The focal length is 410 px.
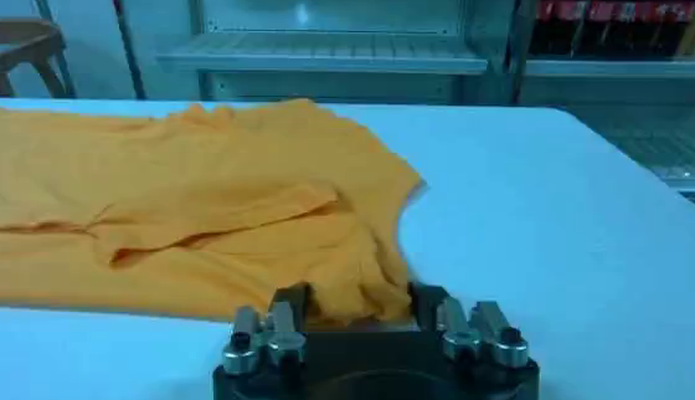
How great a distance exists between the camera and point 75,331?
0.246m

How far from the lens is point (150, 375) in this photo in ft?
0.753

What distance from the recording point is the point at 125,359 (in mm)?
238

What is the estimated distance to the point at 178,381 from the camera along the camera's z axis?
0.742 ft

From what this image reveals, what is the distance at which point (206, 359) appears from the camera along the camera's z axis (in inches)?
9.36

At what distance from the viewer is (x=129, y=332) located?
9.62 inches

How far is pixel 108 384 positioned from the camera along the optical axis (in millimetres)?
224
